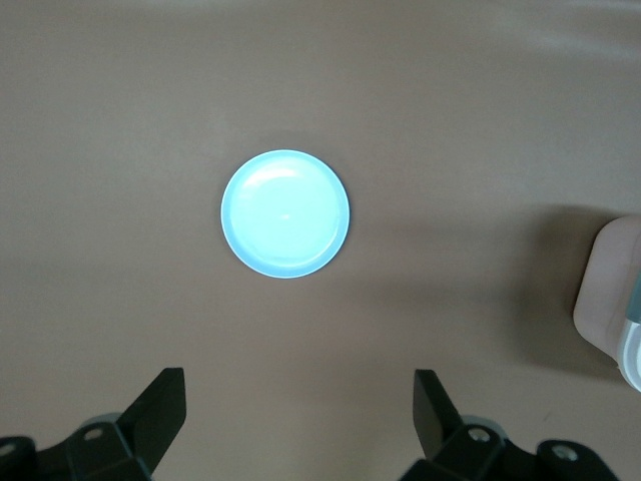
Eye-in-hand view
Find the distance between the spot at pixel x=614, y=100 and the spot at pixel x=433, y=79.
(A) 0.371 meters
(B) 0.135 meters
(C) 0.265 meters
(D) 0.189 meters
(C) 0.265 meters
Tell me how far into the scene the light blue plate located at x=285, y=213 sits, measured from the camera.
(A) 0.573 meters
(B) 1.545 meters
(C) 0.940 meters
(A) 0.573 meters
Depth of the spot at pixel x=433, y=79 from the viewer?
(A) 1.097 meters
(B) 0.553 meters
(B) 0.553 meters
Looking at this photo, what's the depth of the spot at pixel x=82, y=419?
(A) 0.627 meters
(B) 0.388 meters
(A) 0.627 meters
Check: the spot at pixel x=614, y=100 nearer than 0.4 meters to camera?
(A) Yes
(B) No
(B) No
